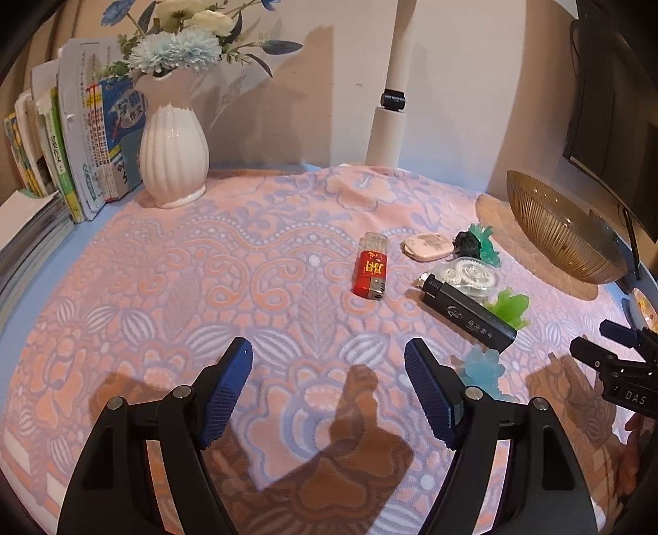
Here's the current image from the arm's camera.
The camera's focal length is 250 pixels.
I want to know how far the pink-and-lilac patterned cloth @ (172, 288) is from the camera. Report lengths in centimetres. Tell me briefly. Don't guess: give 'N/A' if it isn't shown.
Close to 16.7 cm.

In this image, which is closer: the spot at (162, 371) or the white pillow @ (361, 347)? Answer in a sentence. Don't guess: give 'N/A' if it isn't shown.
N/A

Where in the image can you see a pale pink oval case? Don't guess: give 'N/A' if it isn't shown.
(427, 246)

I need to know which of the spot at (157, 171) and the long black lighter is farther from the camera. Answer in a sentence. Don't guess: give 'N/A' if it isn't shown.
My answer is the spot at (157, 171).

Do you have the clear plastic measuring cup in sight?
No.

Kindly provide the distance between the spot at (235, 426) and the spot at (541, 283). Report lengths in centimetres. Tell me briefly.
Around 32.6 cm, point to point.

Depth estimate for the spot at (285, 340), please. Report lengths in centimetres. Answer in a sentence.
It's roughly 15.0 cm from the lens.

